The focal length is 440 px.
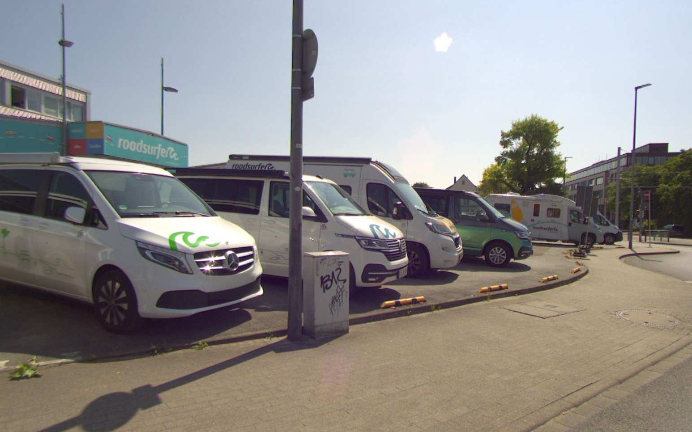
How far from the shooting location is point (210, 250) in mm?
5015

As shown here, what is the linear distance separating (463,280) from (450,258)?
0.52 m

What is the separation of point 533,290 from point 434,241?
7.24ft

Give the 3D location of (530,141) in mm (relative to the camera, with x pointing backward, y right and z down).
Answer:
(-53559, 22116, -8643)

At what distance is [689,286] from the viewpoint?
10.3 metres

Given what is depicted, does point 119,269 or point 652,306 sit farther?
point 652,306

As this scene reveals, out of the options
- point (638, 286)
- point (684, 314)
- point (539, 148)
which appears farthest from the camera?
point (539, 148)

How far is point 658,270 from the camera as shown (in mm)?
13983

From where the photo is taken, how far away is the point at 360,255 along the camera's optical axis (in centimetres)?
680

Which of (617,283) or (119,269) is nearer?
(119,269)

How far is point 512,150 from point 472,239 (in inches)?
1694

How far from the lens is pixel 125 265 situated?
4.71 m

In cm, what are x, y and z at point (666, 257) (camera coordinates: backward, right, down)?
(-2076, 1503, 187)

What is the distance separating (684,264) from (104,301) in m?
19.7

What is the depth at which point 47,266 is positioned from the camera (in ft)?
17.8

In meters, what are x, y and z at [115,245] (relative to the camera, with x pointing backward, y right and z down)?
(-4.83, -2.51, 0.31)

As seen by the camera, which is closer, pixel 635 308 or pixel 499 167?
pixel 635 308

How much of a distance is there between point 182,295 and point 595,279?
10515 mm

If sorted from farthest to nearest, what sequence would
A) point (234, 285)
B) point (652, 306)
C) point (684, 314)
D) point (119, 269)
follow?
1. point (652, 306)
2. point (684, 314)
3. point (234, 285)
4. point (119, 269)

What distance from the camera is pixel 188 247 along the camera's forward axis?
487cm

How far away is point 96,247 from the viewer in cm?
498

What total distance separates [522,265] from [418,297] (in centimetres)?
656

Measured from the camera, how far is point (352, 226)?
6.90 m
